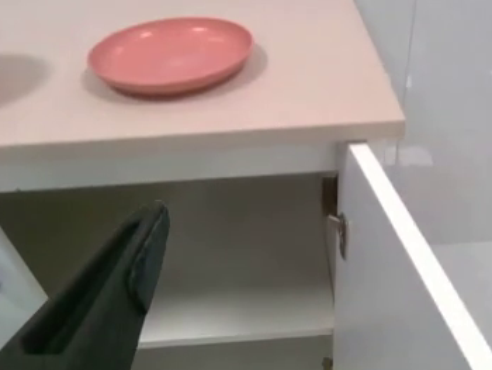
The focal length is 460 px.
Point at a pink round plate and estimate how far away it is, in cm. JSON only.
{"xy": [169, 56], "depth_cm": 49.8}
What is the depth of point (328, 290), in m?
0.702
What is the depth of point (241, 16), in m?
0.579
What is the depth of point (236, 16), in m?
0.579
